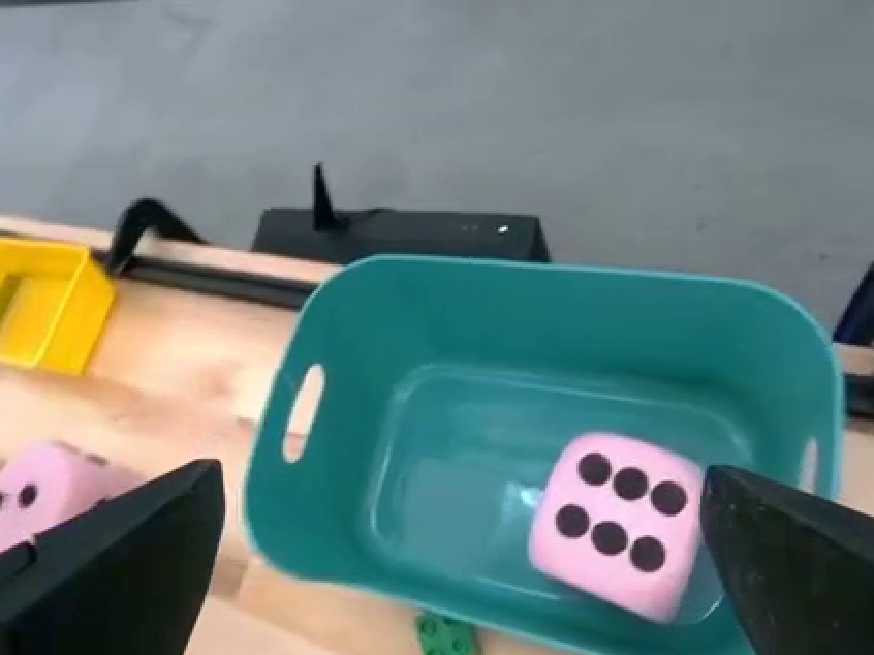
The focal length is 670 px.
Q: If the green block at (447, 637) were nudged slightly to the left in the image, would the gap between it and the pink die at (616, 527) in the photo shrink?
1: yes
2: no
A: 2
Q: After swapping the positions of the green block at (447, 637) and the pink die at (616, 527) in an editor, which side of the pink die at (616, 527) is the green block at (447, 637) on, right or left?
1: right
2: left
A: 1
